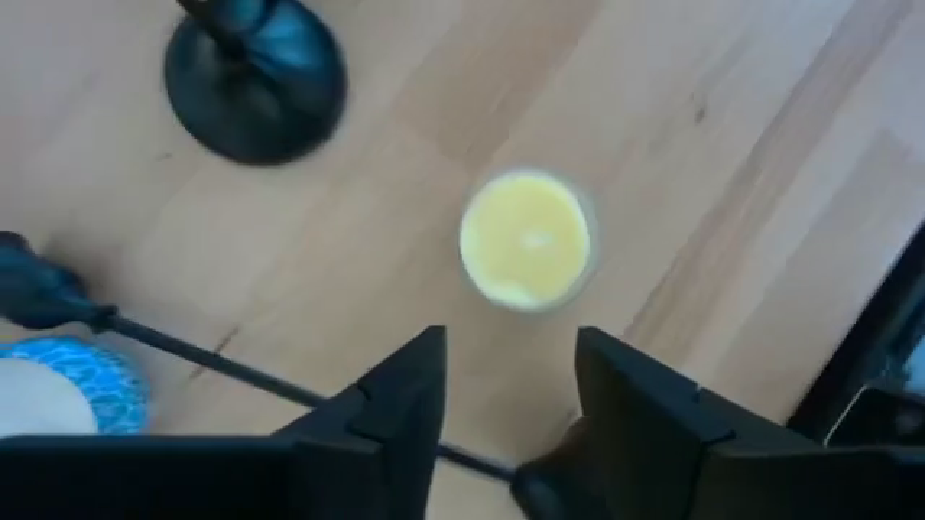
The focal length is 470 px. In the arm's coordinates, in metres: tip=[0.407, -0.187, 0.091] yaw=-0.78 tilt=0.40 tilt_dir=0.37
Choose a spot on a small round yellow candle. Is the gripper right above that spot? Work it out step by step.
Small round yellow candle: pixel (526, 240)
Spot straight below the gripper: (455, 313)
Offset right in the image ≈ 0.021 m
Offset up in the image ≈ 0.029 m
Image right, in the arm's axes = (cos(yaw), sin(yaw)) = (cos(-0.78), sin(-0.78)) = (0.711, -0.703)
Image up, in the arm's axes = (-sin(yaw), cos(yaw)) = (0.703, 0.711)
Move = offset right * image right + offset up * image up = 0.021 * (0.711, -0.703) + 0.029 * (0.703, 0.711) = (0.035, 0.006) m
New position = tip + move = (0.407, -0.187) + (0.035, 0.006) = (0.442, -0.181) m
Distance to move = sqrt(0.035^2 + 0.006^2) = 0.036 m
Lined up (within 0.02 m)? 0.036 >= 0.02, so no
